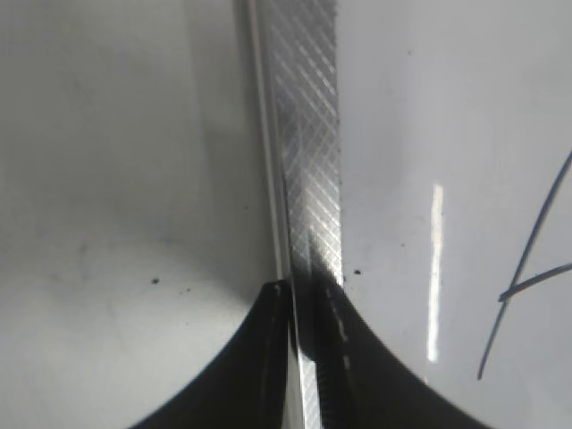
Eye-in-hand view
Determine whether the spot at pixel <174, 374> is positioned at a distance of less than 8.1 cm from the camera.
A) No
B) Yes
A)
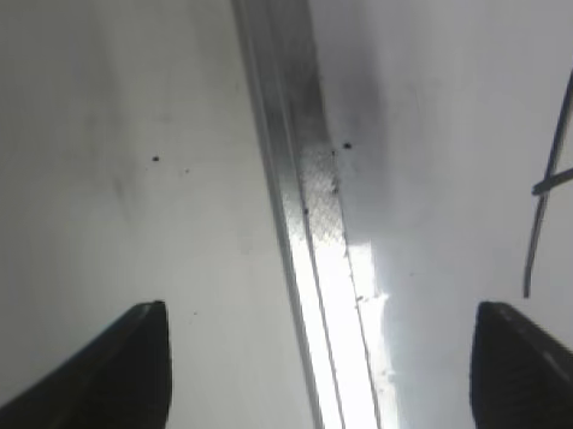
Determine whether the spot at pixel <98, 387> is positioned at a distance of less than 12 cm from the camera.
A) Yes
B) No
A)
